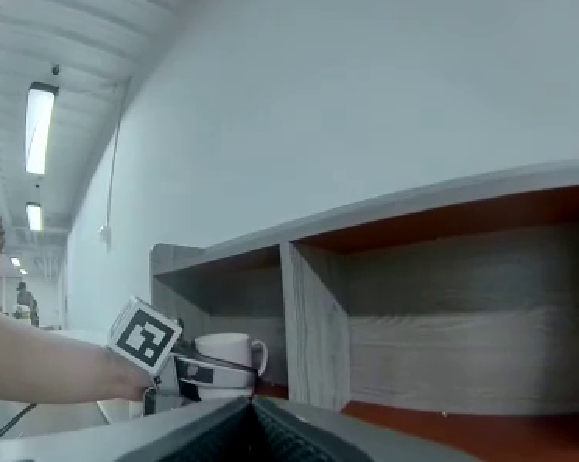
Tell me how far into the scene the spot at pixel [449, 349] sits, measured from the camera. 23.0 centimetres
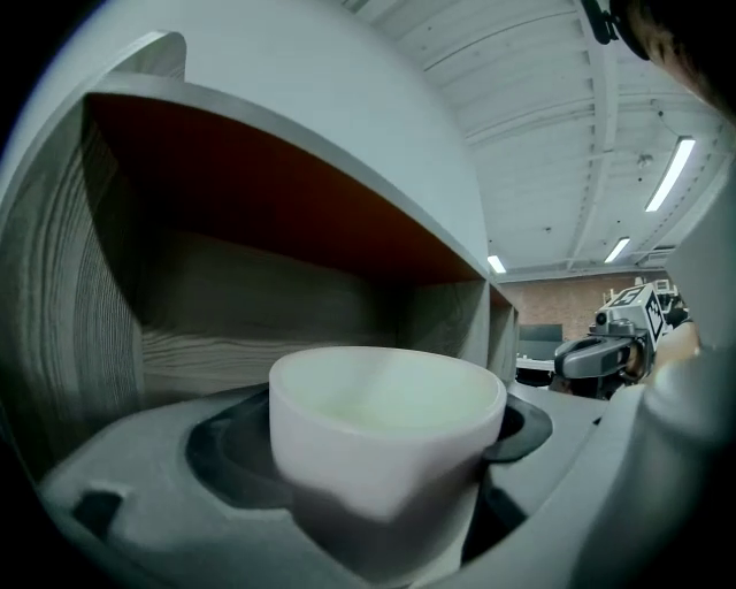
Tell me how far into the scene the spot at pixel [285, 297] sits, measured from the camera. 16.4 centimetres
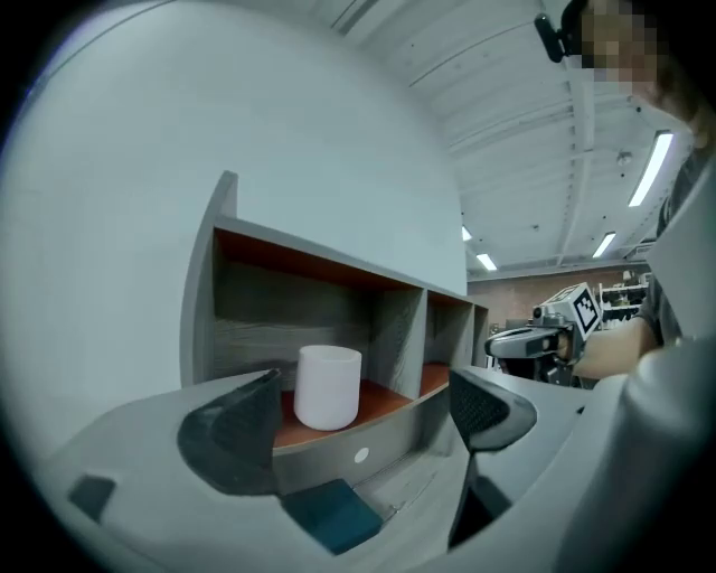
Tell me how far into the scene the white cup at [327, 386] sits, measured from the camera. 16.9 centimetres
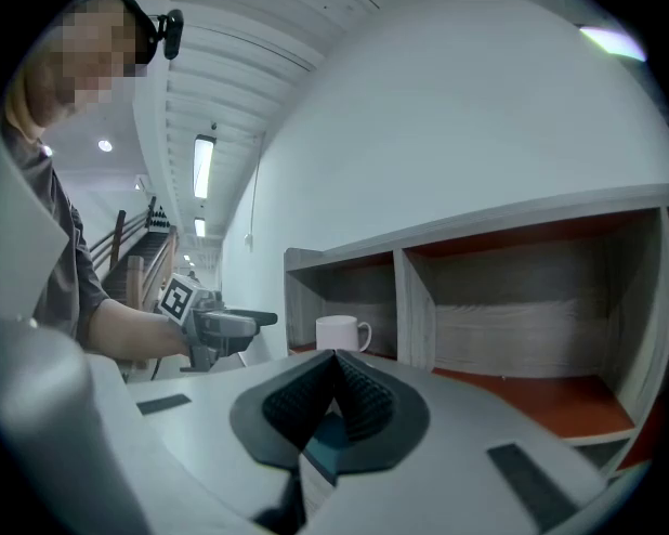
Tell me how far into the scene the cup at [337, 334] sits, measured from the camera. 28.7 centimetres
